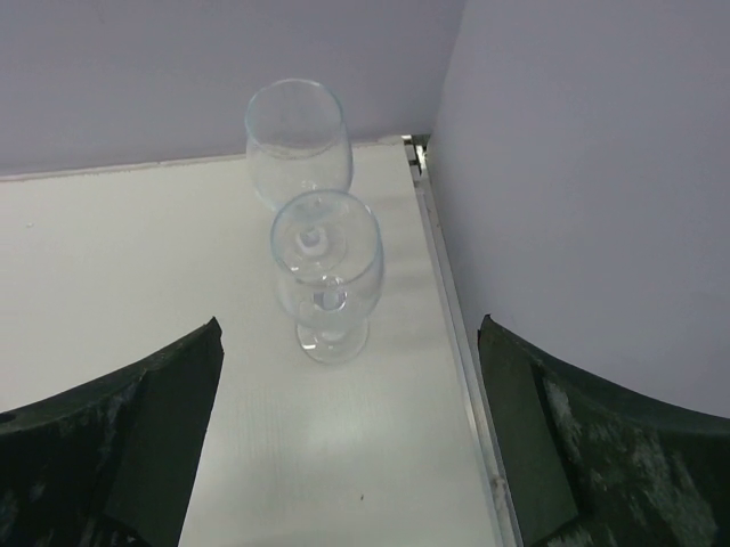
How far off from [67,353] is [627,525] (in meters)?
0.467

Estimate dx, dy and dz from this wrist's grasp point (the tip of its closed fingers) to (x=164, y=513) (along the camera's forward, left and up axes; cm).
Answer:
(-4.3, 4.3, -3.7)

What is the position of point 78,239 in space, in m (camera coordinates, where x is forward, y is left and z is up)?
(0.452, 0.295, 0.037)

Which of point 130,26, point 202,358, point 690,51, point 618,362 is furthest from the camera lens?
point 130,26

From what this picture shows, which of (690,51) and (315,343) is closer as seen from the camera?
(690,51)

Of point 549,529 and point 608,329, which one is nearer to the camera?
point 549,529

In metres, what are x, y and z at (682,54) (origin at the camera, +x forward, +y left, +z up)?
(0.180, -0.128, 0.090)

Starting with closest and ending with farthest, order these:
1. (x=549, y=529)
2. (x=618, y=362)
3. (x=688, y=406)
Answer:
(x=549, y=529) → (x=688, y=406) → (x=618, y=362)

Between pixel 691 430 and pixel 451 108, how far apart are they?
1.448 feet

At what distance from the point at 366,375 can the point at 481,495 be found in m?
0.143

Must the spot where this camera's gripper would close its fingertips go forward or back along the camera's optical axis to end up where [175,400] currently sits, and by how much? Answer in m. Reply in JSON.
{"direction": "back", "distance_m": 0.037}

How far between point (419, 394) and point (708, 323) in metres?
0.264

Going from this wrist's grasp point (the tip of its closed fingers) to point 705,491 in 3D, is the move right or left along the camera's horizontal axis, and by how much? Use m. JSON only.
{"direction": "right", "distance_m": 0.047}

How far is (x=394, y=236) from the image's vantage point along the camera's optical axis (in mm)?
475

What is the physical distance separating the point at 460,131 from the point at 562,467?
0.400 m

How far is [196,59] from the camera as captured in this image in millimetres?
389

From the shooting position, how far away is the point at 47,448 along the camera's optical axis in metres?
0.068

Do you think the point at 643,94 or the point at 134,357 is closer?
the point at 643,94

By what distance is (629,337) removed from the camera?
236mm

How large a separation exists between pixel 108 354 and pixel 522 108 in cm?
40.9

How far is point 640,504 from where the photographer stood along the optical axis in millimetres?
62

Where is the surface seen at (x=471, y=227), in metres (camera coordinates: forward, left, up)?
(0.444, -0.103, 0.048)

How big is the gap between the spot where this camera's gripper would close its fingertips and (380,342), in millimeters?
286

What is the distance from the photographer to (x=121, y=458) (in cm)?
8.8

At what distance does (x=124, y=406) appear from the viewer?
89 millimetres

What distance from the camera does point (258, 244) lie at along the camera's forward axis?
1.514 feet

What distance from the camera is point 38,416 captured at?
78mm
